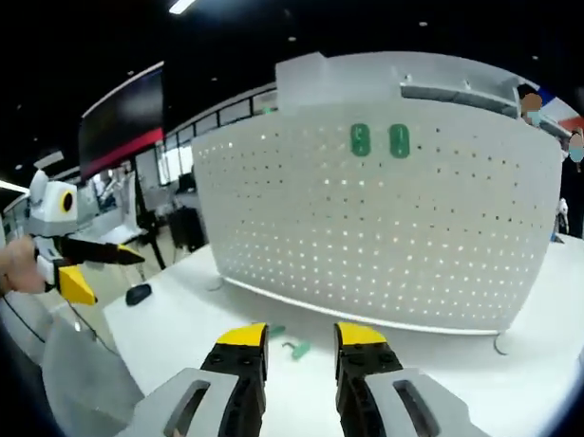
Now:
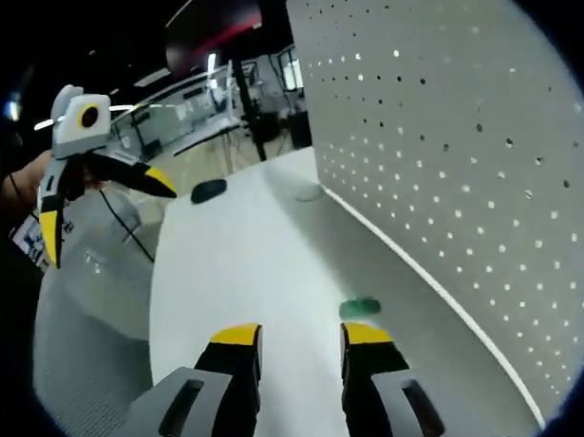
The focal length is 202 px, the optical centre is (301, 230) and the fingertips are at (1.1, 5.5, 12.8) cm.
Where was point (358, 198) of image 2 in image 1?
[258, 278]
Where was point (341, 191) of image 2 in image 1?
[242, 277]
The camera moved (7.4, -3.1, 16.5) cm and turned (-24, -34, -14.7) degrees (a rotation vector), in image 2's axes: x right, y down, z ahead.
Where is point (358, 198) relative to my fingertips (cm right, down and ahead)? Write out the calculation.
In image 1: (258, 278)
Lens distortion: too large to triangulate
Depth ~ 28.0 cm
Right of the camera ~ 8.3 cm
Down from the camera ~ -4.7 cm
From the fingertips = (right, down, depth) - fingertips = (8.3, -4.7, 28.0) - (1.1, 5.5, 12.8) = (7.2, -10.2, 15.2) cm
Between the fingers? no
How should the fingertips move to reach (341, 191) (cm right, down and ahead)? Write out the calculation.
In image 1: (242, 277)
Lens distortion: too large to triangulate
Depth ~ 31.8 cm
Right of the camera ~ 6.5 cm
Down from the camera ~ -6.3 cm
From the fingertips = (right, down, depth) - fingertips = (6.5, -6.3, 31.8) - (1.1, 5.5, 12.8) = (5.4, -11.8, 19.0) cm
Between the fingers? no
